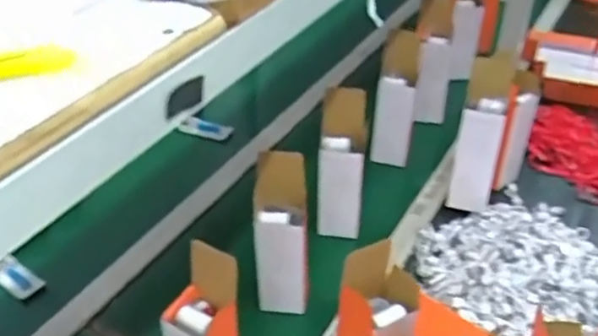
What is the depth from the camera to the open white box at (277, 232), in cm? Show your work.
Opposite edges: (279, 151), (283, 313)
True size across the view ≈ 22.7 cm
Size in pixels = sqrt((283 - 279)^2 + (313 - 151)^2) = 162 px
Focal length ≈ 620 px
Depth = focal length * true size / size in pixels = 620 * 22.7 / 162 = 86.9 cm
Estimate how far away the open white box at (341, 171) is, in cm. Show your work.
Opposite edges: (347, 87), (335, 236)
True size across the view ≈ 24.0 cm
Size in pixels = sqrt((347 - 335)^2 + (236 - 87)^2) = 149 px
Depth = focal length * true size / size in pixels = 620 * 24.0 / 149 = 99.9 cm
